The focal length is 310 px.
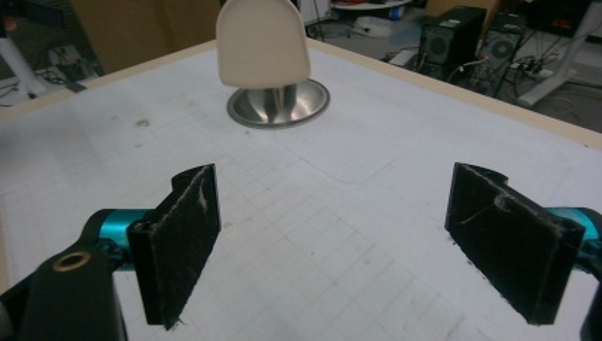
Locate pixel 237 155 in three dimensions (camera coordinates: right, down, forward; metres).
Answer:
(-0.073, -0.017, 0.358)

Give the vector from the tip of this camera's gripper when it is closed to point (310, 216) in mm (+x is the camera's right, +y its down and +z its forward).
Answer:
(0, 36, 170)

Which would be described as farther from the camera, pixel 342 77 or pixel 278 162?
pixel 342 77

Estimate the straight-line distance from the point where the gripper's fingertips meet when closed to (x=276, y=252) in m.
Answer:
0.16

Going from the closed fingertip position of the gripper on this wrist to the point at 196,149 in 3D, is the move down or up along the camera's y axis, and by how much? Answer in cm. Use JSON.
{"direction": "up", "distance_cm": 3.1}

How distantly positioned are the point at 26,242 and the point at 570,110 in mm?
1987

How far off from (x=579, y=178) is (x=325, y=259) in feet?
0.86

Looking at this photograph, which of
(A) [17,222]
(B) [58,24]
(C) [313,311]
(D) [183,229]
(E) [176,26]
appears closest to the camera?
(D) [183,229]

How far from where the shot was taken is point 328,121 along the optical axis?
39.7 cm

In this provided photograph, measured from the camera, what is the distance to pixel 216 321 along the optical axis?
21.8 centimetres

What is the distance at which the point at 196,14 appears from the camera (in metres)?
1.86

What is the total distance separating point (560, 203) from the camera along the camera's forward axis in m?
0.28

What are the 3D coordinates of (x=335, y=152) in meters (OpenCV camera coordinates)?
(0.039, -0.019, 0.349)

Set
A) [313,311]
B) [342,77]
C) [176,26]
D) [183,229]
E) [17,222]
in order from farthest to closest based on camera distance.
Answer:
[176,26]
[342,77]
[17,222]
[313,311]
[183,229]

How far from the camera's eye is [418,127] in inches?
14.77

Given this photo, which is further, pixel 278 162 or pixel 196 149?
pixel 196 149

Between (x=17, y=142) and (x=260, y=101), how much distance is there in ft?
1.08

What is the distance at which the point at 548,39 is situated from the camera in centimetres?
208.8

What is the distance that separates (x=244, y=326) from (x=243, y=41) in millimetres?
277

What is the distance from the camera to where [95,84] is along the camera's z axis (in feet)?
1.90

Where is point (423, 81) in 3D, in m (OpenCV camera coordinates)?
(0.199, -0.142, 0.497)

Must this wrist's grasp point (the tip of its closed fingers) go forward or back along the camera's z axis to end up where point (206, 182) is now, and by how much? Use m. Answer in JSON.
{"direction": "back", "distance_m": 0.022}

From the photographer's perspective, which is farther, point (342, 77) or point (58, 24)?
point (342, 77)

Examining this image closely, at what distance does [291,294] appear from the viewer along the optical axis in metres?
0.23

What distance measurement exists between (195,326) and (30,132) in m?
0.40

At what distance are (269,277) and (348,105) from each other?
0.875 feet

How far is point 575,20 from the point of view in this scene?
2.03 m
